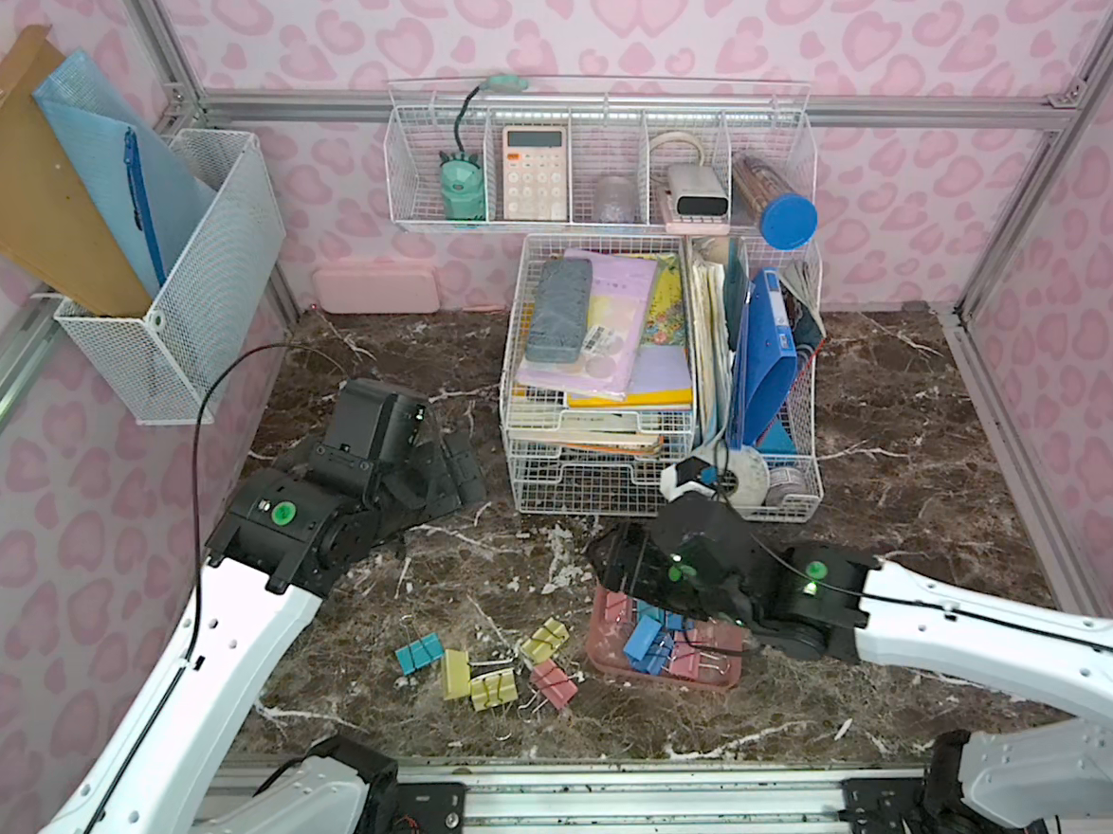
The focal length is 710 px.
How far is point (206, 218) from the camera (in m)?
0.79
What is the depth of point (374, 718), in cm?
81.8
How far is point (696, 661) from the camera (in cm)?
84.1
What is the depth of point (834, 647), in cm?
53.3
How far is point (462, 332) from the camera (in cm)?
120.8
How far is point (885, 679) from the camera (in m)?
0.84
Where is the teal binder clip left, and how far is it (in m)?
(420, 655), 0.850 m
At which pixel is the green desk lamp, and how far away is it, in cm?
(462, 174), 92.7 cm
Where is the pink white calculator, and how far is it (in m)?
(534, 157), 0.961 m
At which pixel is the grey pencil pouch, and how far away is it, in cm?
(562, 302), 89.6 cm
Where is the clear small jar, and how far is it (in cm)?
(614, 198), 96.9 cm
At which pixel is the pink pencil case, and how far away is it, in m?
(334, 290), 1.203 m
